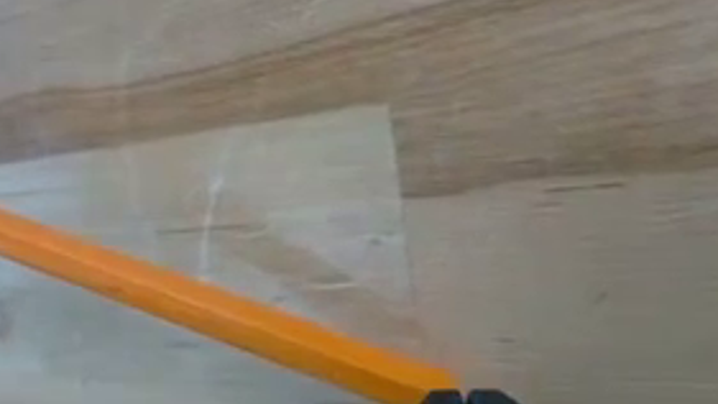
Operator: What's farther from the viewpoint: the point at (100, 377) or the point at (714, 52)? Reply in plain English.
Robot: The point at (100, 377), by depth.
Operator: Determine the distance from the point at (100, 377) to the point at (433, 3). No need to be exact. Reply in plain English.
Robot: I'd say 10 cm.
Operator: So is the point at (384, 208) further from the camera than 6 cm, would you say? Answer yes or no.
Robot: Yes.
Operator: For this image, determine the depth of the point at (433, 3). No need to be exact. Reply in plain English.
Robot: 11 cm or so.
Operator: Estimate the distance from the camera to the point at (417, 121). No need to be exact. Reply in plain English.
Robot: It's about 11 cm away.
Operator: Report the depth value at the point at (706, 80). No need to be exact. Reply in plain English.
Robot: It's roughly 9 cm from the lens.
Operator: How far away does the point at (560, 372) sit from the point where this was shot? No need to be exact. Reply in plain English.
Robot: I'd estimate 10 cm.
